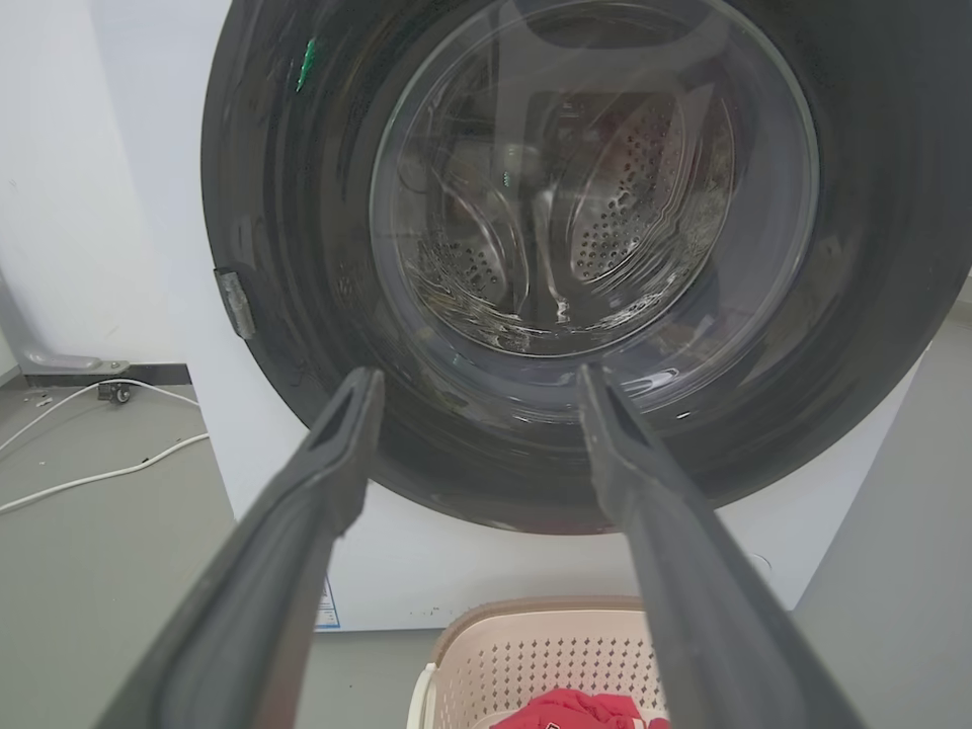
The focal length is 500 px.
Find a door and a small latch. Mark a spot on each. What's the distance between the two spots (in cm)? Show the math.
Door: pixel (900, 201), depth ~ 30.4 cm
Small latch: pixel (236, 303), depth ~ 32.5 cm
Difference in the image plane ~ 42.9 cm
Depth difference = 32.5 - 30.4 = 2.1 cm
Straight-line distance = sqrt(difference in the image plane**2 + depth difference**2) = sqrt(42.9**2 + 2.1**2) = 43.0 cm
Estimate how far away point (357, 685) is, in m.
0.543
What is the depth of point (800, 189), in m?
0.336
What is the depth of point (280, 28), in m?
0.262
